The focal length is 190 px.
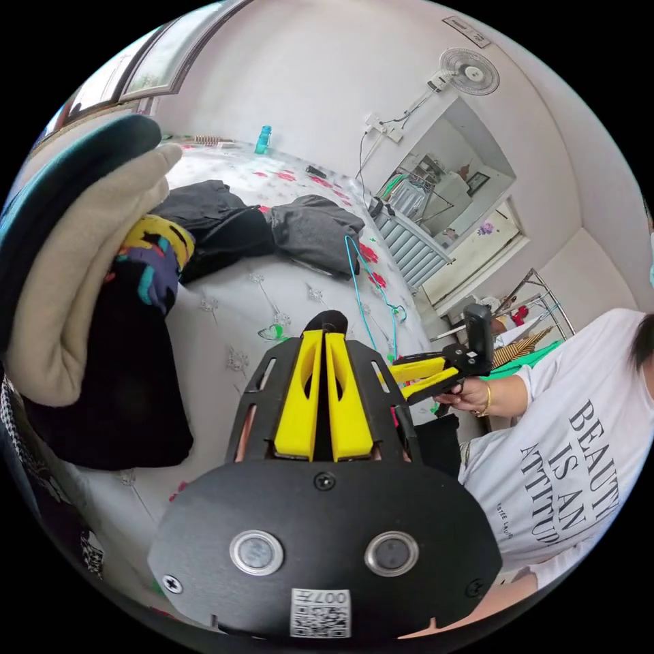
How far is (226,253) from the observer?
31.9 cm

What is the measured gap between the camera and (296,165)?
1.161 metres

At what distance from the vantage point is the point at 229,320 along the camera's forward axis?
0.299 metres

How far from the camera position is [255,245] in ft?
1.212

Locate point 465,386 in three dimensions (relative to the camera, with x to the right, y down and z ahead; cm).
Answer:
(20.3, 8.0, 23.7)

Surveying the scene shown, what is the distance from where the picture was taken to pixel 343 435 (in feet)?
0.212

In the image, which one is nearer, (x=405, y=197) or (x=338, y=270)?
(x=338, y=270)

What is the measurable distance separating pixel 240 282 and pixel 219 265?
0.057 m

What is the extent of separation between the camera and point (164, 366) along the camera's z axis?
15.7cm

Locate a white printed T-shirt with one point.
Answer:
(565, 437)

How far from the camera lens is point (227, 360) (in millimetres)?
263

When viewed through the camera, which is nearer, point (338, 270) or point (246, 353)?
point (246, 353)

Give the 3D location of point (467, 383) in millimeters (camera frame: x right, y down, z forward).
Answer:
(207, 75, 238)

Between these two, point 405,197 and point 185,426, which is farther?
point 405,197

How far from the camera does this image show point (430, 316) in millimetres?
3066

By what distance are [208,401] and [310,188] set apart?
1151mm

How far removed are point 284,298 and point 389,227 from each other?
71.81 inches

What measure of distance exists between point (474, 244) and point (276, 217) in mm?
3520
